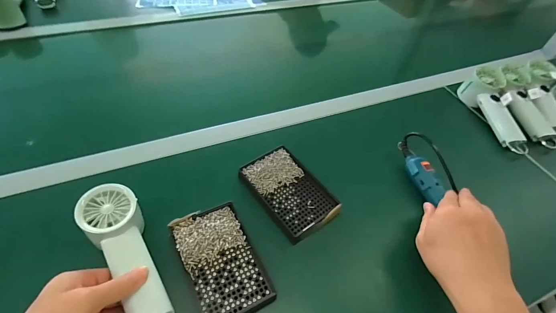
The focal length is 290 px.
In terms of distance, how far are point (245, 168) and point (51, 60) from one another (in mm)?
755

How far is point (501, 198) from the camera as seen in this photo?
59.1 centimetres

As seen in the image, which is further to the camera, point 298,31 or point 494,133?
point 298,31

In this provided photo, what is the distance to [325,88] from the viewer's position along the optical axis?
1.648m

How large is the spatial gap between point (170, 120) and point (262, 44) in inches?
25.35

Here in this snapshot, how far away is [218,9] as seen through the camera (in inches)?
32.53

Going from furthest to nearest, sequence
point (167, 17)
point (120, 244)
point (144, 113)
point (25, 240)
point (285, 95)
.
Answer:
point (285, 95)
point (144, 113)
point (167, 17)
point (25, 240)
point (120, 244)

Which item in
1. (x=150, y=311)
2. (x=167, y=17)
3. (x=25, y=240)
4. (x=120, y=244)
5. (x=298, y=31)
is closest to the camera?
(x=150, y=311)

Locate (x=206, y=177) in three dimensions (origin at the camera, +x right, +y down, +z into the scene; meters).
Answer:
(-0.126, 0.038, 0.520)

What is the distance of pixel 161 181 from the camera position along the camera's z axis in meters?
0.455

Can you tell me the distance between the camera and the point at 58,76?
880mm

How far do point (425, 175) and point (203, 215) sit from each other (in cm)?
33.7

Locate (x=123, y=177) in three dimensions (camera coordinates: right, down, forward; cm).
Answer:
(-23.7, 3.2, 45.1)

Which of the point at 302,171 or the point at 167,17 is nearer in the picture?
the point at 302,171

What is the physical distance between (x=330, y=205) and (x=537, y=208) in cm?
42.6

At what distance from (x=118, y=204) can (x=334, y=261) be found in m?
0.304

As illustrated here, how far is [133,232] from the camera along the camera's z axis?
34.5 cm

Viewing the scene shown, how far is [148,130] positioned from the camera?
137.5 centimetres

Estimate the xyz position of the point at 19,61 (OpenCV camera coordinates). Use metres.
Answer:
(-0.669, -0.246, 0.760)

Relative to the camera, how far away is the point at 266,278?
357 millimetres

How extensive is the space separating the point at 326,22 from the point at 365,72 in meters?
0.317

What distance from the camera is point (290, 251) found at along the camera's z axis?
42.8 cm

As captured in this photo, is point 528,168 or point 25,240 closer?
point 25,240
